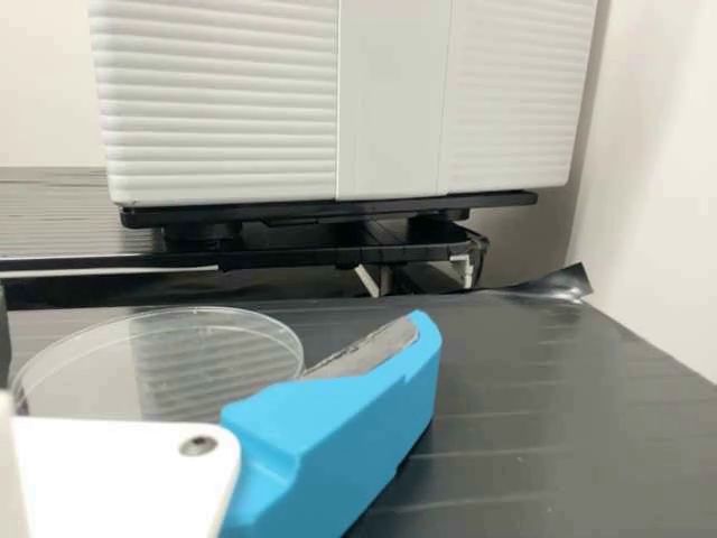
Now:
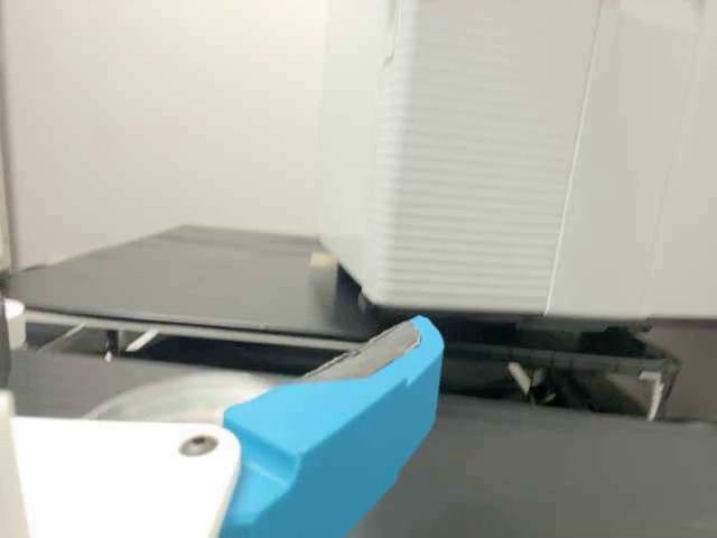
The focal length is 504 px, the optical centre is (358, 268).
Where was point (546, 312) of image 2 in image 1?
[337, 197]
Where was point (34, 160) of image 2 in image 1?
out of view
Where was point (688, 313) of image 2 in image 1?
[489, 184]
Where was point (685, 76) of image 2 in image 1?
out of view
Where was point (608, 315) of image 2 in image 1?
[405, 195]
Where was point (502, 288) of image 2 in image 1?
[279, 173]
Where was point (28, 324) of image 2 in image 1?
out of view
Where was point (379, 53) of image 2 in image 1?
out of view
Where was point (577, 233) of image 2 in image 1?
[358, 98]
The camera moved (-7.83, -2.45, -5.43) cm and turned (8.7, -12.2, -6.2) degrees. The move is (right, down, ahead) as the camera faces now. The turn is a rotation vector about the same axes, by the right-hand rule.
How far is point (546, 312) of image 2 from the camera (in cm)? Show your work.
Match in image 1: (337, 197)
Lens distortion: small
Without the rotation = (337, 197) rotated by (-8.7, 12.2, 6.2) degrees = (449, 278)
Shift in x = 449 - 546 = -97 px
Pixels from centre = 449 - 358 = 91 px
Depth = (focal length × move right - pixels from centre × move ahead) / shift = (504 × (-7.83) - 91 × (-5.43)) / (-97) = (-3946.32 - (-494.13)) / (-97) = -3452.19 / (-97) = 35.6 cm
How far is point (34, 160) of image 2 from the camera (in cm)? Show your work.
Match in image 1: out of view, so can't triangulate
Depth by eye ≈ 119.3 cm
